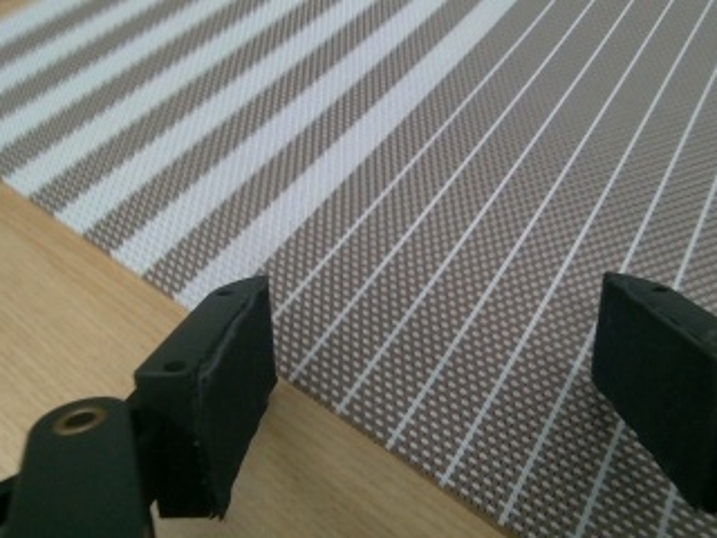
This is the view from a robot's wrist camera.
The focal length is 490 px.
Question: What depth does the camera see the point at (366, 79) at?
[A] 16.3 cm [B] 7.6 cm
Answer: [A] 16.3 cm

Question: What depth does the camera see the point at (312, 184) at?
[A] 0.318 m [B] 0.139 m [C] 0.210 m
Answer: [B] 0.139 m

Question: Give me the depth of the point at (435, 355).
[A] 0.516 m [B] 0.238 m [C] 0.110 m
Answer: [C] 0.110 m

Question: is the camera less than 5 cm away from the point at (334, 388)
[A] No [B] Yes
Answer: [A] No

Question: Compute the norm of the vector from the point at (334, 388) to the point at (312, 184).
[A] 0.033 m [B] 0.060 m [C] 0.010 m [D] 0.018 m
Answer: [B] 0.060 m

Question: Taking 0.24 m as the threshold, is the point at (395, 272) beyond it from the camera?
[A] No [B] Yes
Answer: [A] No

